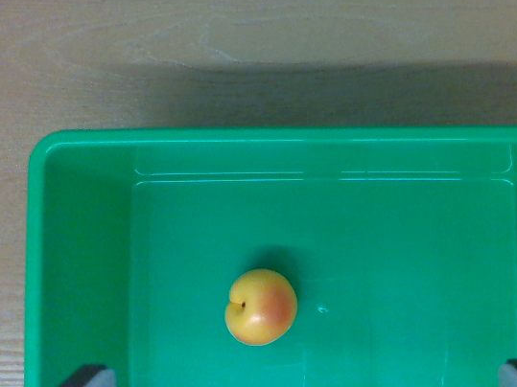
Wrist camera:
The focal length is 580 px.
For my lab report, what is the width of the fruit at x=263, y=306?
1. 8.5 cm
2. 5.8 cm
2
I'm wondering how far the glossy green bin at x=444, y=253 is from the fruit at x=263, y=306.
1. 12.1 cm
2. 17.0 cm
2
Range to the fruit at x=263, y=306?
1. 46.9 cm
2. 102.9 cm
1
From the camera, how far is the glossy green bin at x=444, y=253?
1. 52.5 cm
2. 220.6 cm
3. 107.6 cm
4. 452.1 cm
1
